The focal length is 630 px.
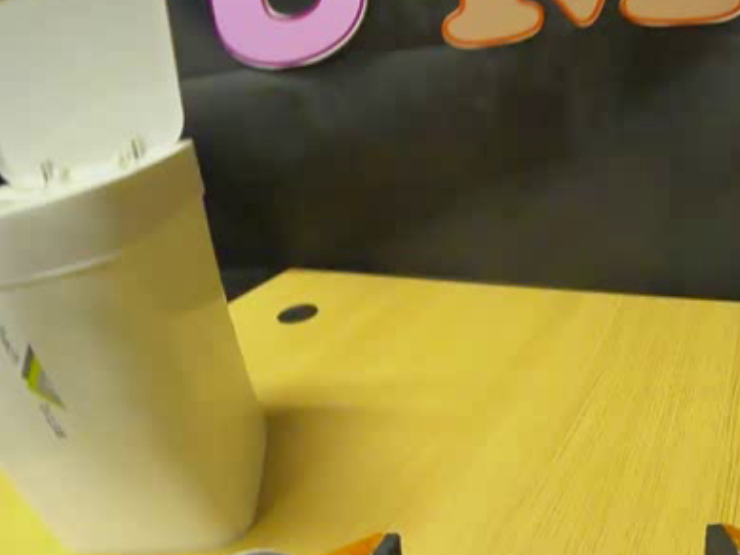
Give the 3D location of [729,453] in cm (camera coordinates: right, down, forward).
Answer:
(26.6, 15.0, 39.8)

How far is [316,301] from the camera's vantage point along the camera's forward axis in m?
0.86

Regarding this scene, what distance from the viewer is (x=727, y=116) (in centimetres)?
59.6

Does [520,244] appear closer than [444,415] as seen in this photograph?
No

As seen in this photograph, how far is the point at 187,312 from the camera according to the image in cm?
38.8

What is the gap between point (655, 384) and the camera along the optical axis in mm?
513

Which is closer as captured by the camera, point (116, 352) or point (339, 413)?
point (116, 352)

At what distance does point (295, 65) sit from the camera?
82.6 cm

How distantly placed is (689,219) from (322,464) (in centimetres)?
51.7

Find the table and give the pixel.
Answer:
(664, 419)

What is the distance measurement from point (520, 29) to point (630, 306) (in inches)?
15.65

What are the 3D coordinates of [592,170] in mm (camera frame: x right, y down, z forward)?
(260, -151, 706)

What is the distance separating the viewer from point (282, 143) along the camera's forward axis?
35.21 inches

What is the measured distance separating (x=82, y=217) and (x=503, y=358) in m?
0.45

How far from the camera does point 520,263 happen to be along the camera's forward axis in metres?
0.81

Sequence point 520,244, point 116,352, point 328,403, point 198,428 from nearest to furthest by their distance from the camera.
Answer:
point 116,352, point 198,428, point 328,403, point 520,244

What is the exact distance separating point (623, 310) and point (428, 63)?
41.9 centimetres

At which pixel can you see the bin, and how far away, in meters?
[82,358], 0.335 meters

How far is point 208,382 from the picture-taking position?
0.41 m
